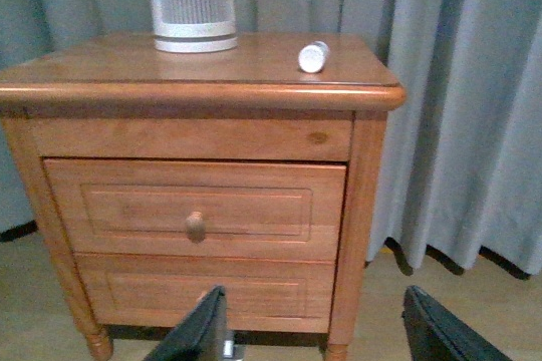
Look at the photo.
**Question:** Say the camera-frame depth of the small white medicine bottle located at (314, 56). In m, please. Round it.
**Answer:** 0.46 metres

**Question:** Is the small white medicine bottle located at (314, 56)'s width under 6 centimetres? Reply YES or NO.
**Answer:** YES

